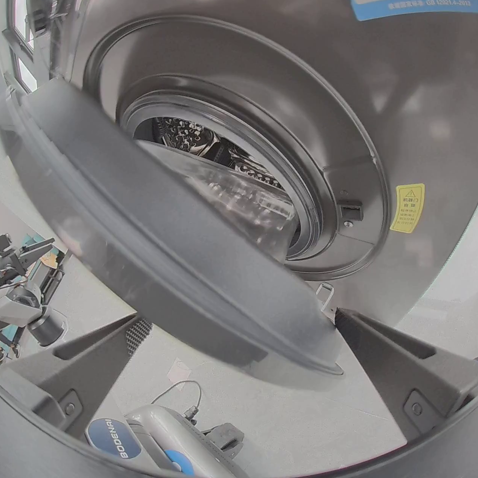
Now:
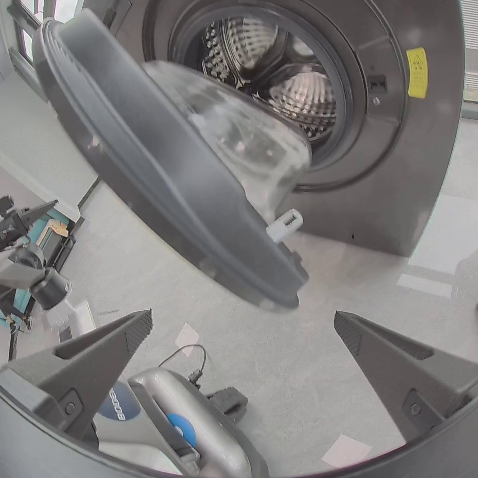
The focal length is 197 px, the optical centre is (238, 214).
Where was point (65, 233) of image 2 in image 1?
[54, 265]
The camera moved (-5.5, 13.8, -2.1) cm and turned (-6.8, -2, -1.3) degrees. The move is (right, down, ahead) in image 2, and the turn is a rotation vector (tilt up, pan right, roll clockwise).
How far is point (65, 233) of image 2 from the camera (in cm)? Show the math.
In image 1: (54, 265)
Lens distortion: too large to triangulate
Depth by eye ~ 159.3 cm
